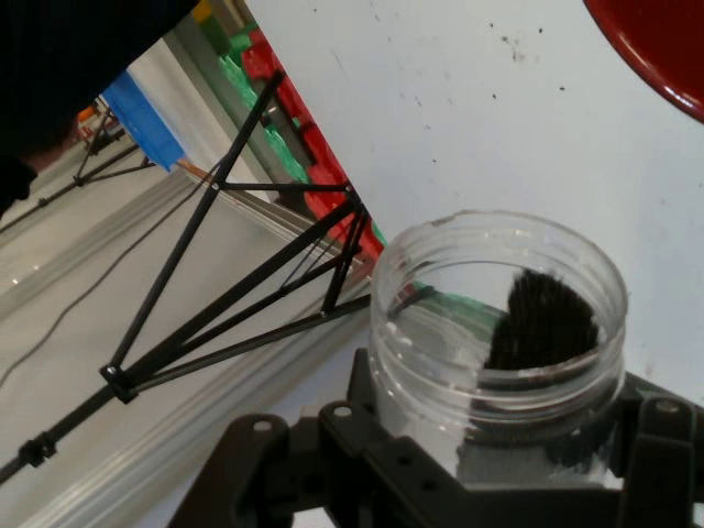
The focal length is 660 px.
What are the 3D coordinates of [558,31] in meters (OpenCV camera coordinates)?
(0.108, -0.123, 0.351)

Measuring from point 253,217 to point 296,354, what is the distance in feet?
2.739

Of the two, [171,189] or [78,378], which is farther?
[171,189]

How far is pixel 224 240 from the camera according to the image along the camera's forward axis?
1957 millimetres

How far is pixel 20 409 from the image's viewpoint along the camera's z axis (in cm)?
176.7

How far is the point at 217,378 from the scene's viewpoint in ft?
3.680

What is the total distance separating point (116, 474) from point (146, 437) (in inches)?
2.81

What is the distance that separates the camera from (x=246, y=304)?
146.5 centimetres

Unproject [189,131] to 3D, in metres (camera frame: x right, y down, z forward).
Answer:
(-0.381, -0.320, 1.578)

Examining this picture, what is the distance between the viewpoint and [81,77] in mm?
876

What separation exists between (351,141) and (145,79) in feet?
3.492

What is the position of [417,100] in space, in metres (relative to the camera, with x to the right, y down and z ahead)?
(0.053, -0.133, 0.533)

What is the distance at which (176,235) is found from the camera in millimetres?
2233

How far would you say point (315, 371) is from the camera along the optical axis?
112.7cm

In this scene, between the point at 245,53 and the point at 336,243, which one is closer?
the point at 245,53

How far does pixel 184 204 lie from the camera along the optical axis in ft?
8.174

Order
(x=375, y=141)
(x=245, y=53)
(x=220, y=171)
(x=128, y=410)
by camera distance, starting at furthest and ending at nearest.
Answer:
(x=128, y=410)
(x=245, y=53)
(x=220, y=171)
(x=375, y=141)

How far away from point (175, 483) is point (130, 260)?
1.376 meters

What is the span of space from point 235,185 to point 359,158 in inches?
9.77

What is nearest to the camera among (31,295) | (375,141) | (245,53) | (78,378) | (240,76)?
(375,141)

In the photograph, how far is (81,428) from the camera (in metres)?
1.428

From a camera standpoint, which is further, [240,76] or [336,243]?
[336,243]

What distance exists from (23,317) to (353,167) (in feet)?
6.805
